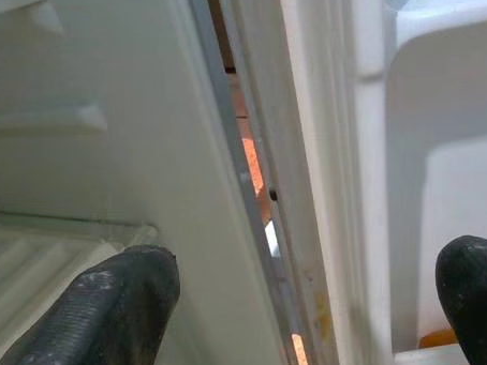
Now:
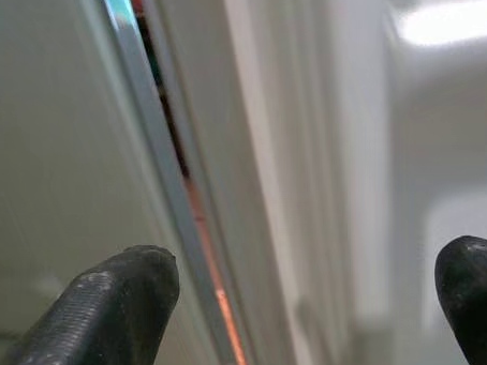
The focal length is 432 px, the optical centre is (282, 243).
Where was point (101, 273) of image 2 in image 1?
on the gripper
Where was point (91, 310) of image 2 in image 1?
on the gripper
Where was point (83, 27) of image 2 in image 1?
out of view
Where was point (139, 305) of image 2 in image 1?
on the gripper
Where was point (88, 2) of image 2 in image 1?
out of view
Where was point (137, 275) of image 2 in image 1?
on the gripper
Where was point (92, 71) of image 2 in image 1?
out of view
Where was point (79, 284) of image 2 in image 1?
on the gripper
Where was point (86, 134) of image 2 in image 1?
out of view
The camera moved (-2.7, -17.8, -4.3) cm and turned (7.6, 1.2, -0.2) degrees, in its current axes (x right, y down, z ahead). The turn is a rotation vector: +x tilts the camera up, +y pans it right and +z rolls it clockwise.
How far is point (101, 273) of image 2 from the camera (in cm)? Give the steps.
Same point in image 1: it moves with the camera, so can't triangulate
Estimated depth ≈ 7.6 cm
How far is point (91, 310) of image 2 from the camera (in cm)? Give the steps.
Same point in image 1: it moves with the camera, so can't triangulate
Estimated depth ≈ 6.6 cm
